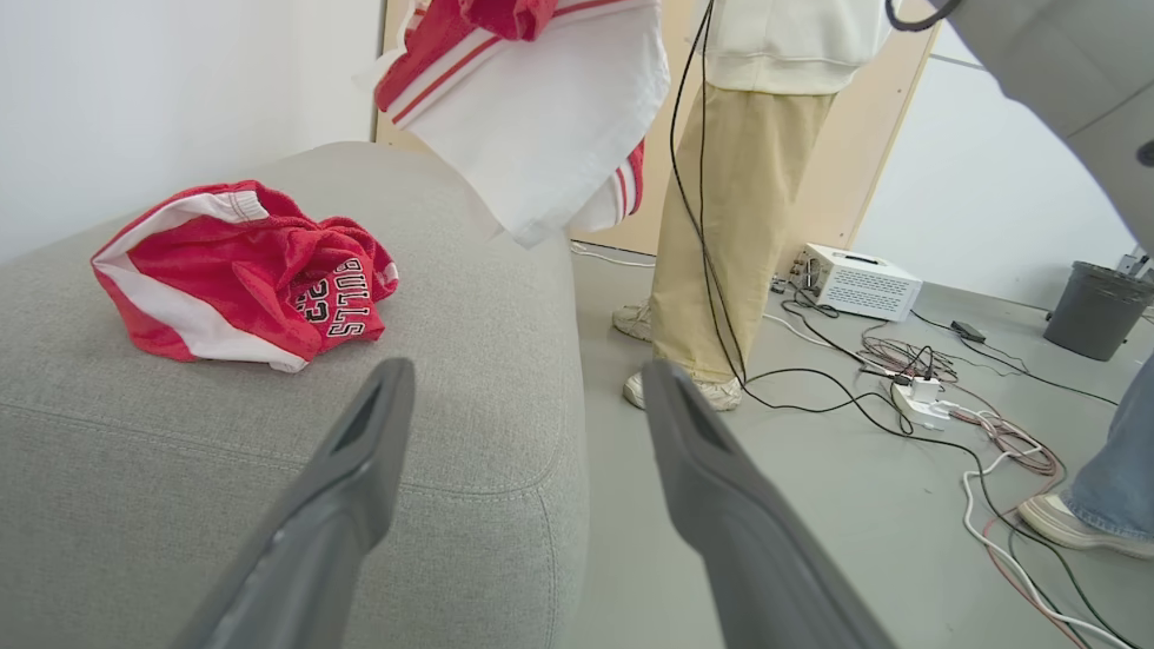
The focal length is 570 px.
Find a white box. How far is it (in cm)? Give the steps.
Position in the image: (859, 279)
Edges: (804, 269), (914, 300)
Span in the image = sqrt((914 - 804)**2 + (300 - 269)**2) = 114 px
Physical span ~ 40.2 cm
Distance from the camera = focal length * physical span / span in the image = 570 * 40.2 / 114 = 201.0 cm
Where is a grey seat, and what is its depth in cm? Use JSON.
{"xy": [138, 439], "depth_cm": 37.2}
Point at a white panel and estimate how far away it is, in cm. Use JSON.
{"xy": [539, 63], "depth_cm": 29.6}
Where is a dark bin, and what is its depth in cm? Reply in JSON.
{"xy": [1099, 310], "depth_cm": 211.0}
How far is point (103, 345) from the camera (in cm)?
40.6
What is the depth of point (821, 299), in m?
2.036
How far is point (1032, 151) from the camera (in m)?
2.165
